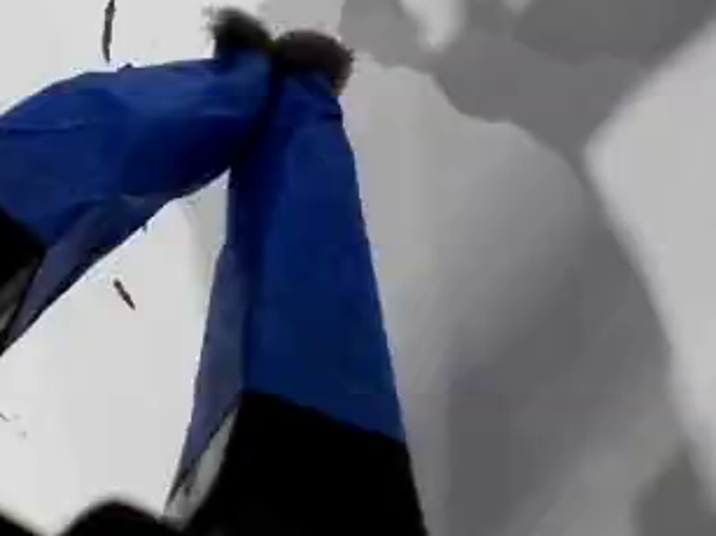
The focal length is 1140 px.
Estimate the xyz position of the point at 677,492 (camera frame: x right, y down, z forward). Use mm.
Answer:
(46, 32, 176)

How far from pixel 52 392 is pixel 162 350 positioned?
0.03 m

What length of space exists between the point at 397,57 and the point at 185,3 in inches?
1.67

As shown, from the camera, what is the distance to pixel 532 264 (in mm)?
177

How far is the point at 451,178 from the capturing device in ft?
0.59

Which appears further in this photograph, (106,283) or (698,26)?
(106,283)

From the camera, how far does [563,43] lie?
6.56 inches

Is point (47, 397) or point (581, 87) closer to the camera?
point (581, 87)

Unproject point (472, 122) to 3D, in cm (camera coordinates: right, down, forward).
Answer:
(1.7, -2.2, 17.6)

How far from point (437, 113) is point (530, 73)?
0.053 feet

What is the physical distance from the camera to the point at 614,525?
0.597 ft

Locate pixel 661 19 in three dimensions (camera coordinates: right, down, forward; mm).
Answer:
(41, -34, 159)

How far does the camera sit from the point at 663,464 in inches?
6.92

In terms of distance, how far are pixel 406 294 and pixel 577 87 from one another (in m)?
0.04

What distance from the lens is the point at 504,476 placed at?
189 millimetres

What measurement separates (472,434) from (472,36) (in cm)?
6.4

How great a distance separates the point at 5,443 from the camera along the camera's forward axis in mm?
253

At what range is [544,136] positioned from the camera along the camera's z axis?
0.562 feet

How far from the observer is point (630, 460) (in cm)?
17.8
